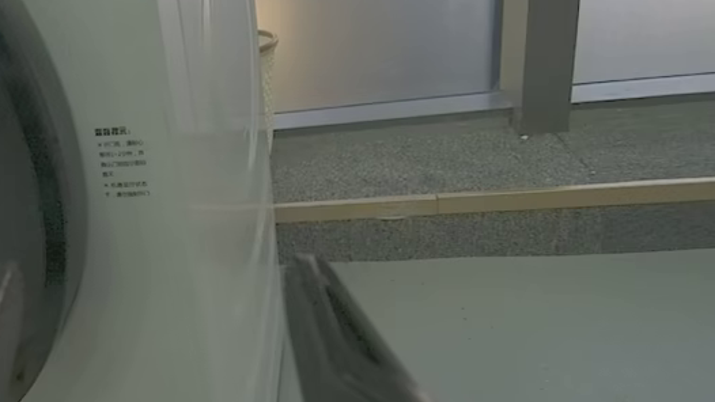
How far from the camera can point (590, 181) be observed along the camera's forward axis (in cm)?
116.0

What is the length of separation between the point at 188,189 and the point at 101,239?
6.8cm

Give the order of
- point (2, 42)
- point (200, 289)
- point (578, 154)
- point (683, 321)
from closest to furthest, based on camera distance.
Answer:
point (2, 42), point (200, 289), point (683, 321), point (578, 154)

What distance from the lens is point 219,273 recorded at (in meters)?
0.502

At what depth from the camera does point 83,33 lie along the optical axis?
364mm

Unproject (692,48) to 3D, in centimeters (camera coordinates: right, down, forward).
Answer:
(57.8, -27.4, 138.7)

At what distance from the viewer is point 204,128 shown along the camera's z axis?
46.8cm

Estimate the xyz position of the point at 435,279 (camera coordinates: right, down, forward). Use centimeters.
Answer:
(11.4, 12.2, 112.4)

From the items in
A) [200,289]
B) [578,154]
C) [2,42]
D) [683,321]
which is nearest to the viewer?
[2,42]

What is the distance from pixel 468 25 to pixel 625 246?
1.595 ft

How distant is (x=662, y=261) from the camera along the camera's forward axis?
3.779 feet

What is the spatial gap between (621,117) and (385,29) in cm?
44.1

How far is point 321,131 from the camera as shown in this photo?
137.7cm

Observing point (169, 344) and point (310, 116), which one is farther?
point (310, 116)

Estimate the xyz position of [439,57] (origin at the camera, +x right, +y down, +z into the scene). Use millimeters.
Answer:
(152, -279, 1397)

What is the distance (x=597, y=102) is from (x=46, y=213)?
3.937 feet

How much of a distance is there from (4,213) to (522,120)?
1.095 metres

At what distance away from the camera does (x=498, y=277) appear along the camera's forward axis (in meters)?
1.121

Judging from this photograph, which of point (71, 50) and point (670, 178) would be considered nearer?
point (71, 50)

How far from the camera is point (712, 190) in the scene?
115.1 centimetres

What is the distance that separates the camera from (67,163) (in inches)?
14.58

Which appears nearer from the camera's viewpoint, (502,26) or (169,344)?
(169,344)

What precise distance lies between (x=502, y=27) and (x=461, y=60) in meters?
0.092
